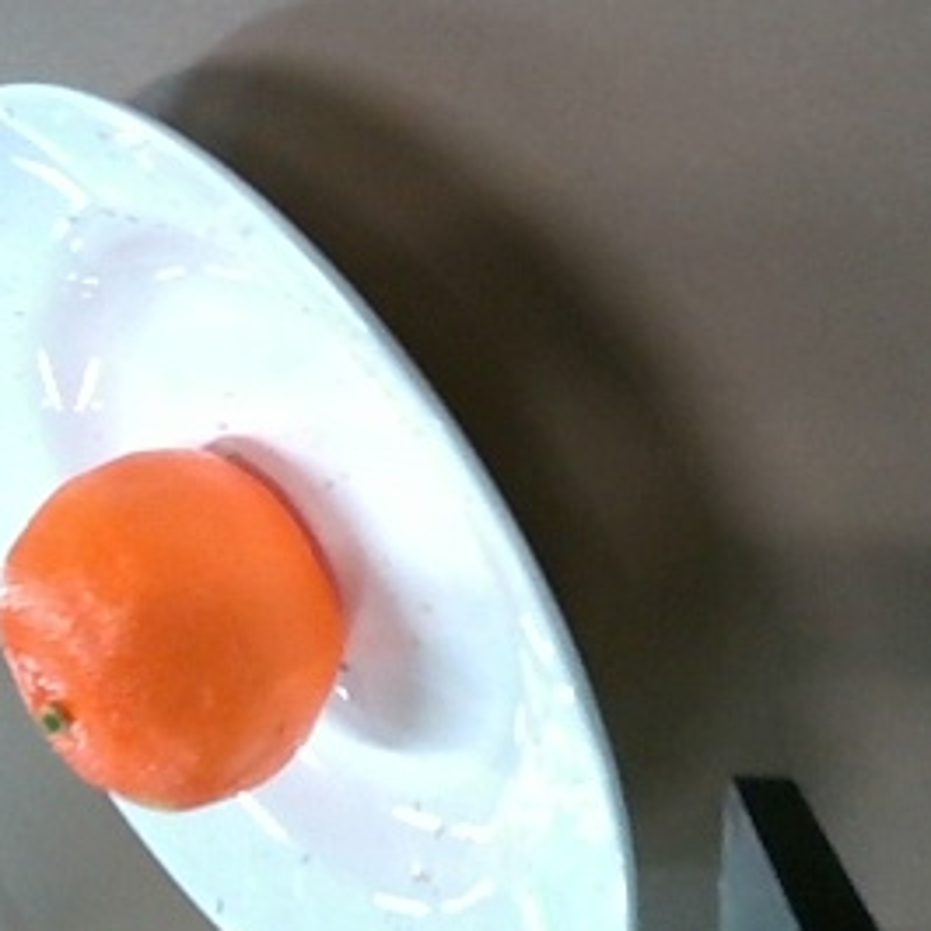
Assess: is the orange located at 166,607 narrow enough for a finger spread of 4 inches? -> yes
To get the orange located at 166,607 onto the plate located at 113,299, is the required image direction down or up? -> up
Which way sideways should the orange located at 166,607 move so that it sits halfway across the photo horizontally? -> right
